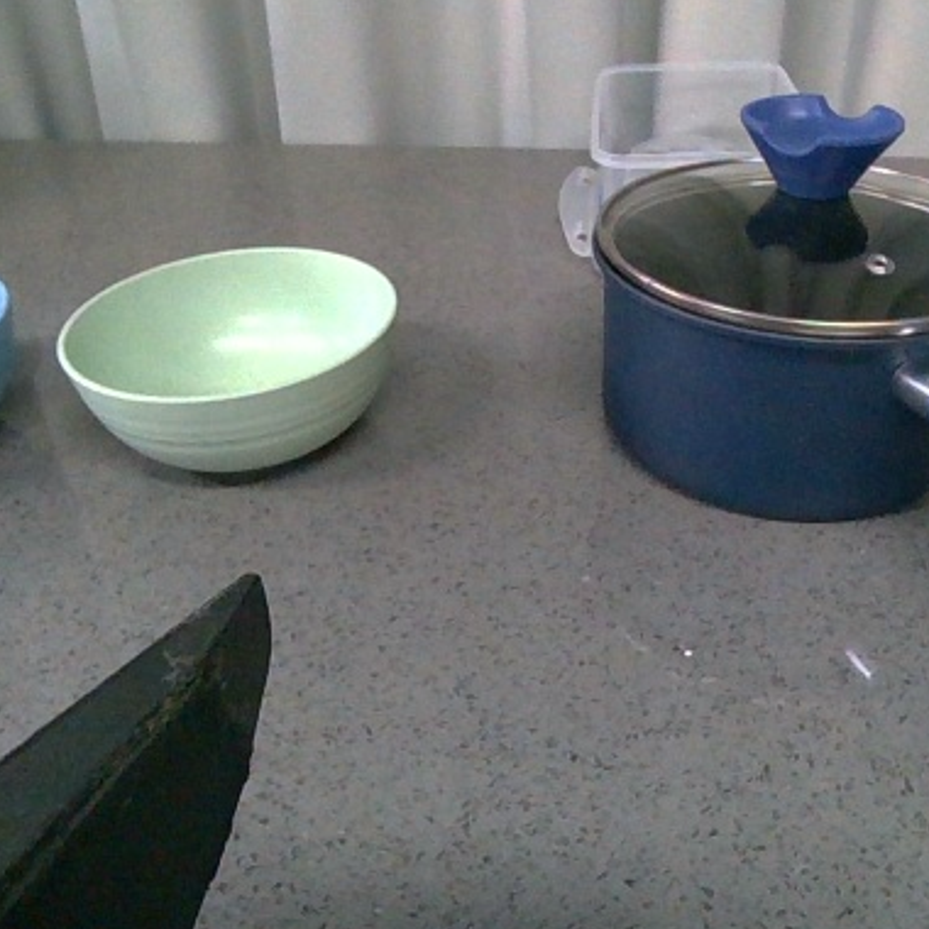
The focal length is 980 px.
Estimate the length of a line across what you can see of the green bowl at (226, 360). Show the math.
Actual size ≈ 12.5 cm
Edge pixels: (59, 359), (389, 359)
Size in the image = 389 − 59 = 330 px
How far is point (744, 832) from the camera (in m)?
0.260
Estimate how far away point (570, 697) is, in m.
0.300
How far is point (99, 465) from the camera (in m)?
0.405
